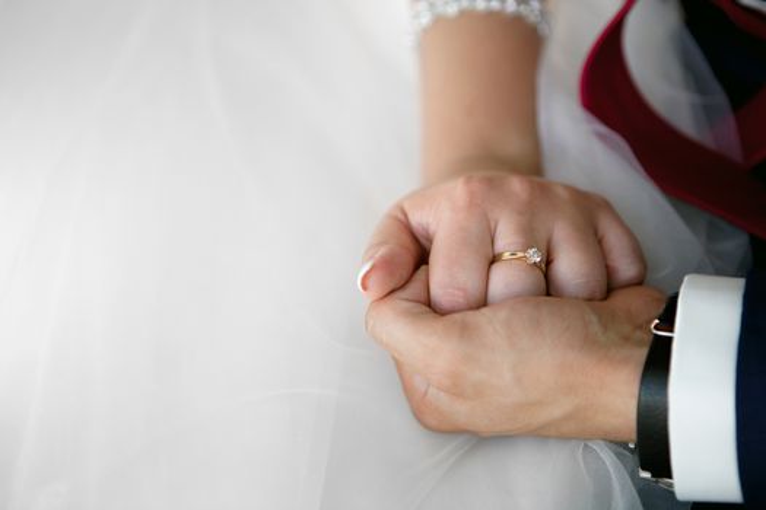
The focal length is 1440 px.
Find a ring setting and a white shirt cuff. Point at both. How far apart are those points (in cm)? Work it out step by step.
Ring setting: pixel (524, 257), depth: about 55.8 cm
White shirt cuff: pixel (706, 391), depth: about 50.3 cm
Offset across the image: about 7.5 cm
Depth offset = 55.8 - 50.3 = 5.5 cm
Straight-line distance = sqrt(offset across the image^2 + depth offset^2) = sqrt(7.5^2 + 5.5^2) = 9.3 cm
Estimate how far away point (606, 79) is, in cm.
64.1
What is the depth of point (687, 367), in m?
0.507
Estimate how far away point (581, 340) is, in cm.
53.4
